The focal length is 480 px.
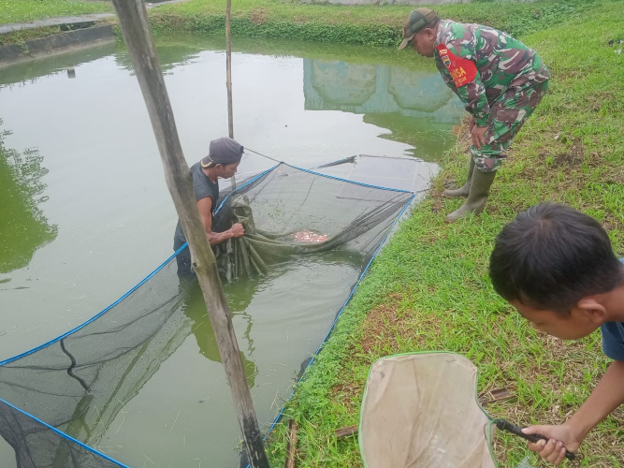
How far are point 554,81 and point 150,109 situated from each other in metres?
6.02

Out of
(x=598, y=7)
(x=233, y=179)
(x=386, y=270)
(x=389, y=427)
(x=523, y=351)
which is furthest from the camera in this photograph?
(x=598, y=7)

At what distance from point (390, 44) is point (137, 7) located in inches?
481

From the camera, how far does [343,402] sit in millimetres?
2269

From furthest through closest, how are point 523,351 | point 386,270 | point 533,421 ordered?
point 386,270
point 523,351
point 533,421

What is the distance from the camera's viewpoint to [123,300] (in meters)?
2.65

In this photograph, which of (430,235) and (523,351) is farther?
(430,235)

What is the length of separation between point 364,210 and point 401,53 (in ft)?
28.9

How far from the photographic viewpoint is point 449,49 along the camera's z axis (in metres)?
3.11

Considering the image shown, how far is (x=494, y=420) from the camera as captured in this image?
1459mm

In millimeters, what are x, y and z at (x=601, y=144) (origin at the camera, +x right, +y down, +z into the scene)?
(2477, -765, 4071)

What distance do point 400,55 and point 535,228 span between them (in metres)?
11.4

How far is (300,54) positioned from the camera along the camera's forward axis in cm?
1180

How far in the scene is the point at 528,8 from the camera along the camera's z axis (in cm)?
1202

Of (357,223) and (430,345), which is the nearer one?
(430,345)

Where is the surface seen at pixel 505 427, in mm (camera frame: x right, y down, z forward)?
(576, 575, 1419)

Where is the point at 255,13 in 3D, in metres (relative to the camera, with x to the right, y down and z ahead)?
(-1.66, -6.52, 14.27)

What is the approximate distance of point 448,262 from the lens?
3.12 metres

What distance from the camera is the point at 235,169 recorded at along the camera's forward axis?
3.34 m

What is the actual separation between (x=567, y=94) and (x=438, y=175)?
199cm

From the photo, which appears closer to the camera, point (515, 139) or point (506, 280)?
point (506, 280)

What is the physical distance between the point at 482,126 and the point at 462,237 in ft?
2.61

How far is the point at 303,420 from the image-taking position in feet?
7.28
